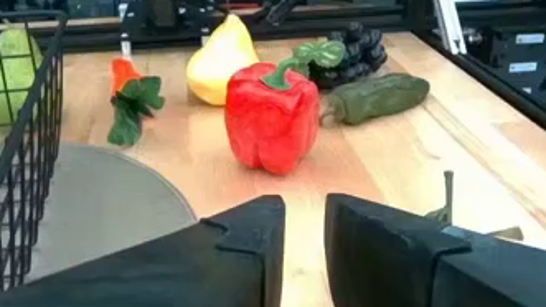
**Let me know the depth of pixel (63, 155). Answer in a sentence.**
The camera sees pixel (63, 155) at a depth of 46.6 centimetres.

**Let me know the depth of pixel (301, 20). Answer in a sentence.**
The camera sees pixel (301, 20) at a depth of 78.9 centimetres.

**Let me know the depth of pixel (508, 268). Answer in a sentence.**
The camera sees pixel (508, 268) at a depth of 5.9 centimetres.

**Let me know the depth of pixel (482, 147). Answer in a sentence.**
The camera sees pixel (482, 147) at a depth of 49.0 centimetres.

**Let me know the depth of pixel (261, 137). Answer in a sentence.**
The camera sees pixel (261, 137) at a depth of 41.9 centimetres.

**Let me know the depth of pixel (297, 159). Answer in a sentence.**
The camera sees pixel (297, 159) at a depth of 43.6 centimetres.

